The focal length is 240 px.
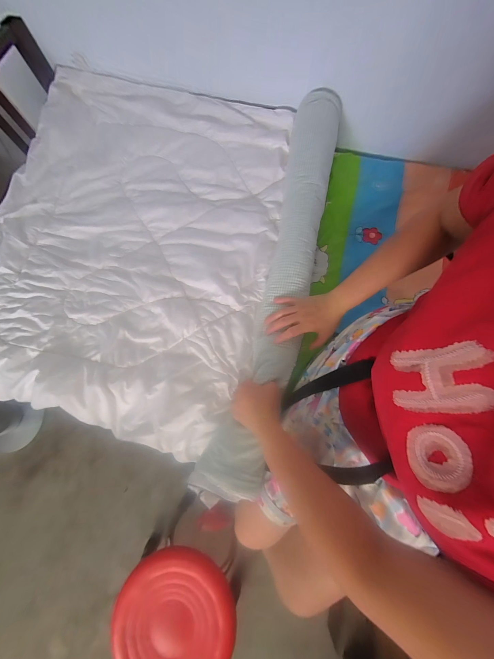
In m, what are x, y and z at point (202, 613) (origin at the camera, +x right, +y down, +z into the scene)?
(-0.121, 0.763, 0.634)

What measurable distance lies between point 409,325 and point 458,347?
0.045 m

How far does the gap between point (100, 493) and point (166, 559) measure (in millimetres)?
501

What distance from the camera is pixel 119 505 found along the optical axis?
3.210 ft

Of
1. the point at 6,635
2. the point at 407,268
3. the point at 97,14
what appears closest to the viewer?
the point at 407,268

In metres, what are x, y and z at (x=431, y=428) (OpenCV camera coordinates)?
(0.171, 0.092, 0.220)

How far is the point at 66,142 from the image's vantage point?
27.27 inches

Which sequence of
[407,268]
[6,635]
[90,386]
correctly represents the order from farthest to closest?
[6,635]
[90,386]
[407,268]

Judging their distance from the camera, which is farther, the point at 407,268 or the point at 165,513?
the point at 165,513

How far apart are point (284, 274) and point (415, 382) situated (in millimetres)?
380

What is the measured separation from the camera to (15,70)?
2.459 feet

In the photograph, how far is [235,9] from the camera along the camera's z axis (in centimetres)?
50.1

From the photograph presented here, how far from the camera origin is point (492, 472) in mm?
172

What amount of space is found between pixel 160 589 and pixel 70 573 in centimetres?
54.4

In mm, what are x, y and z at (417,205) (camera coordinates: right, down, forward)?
(476, -346, 662)

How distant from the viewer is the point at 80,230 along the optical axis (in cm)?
65.5

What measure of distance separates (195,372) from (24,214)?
66.5 cm

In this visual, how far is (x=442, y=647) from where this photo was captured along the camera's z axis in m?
0.197

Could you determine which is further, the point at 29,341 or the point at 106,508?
the point at 106,508

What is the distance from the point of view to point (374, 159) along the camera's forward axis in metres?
0.756

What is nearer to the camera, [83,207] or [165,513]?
[83,207]

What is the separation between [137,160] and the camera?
70.0cm

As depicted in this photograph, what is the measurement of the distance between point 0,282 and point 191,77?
81.9cm
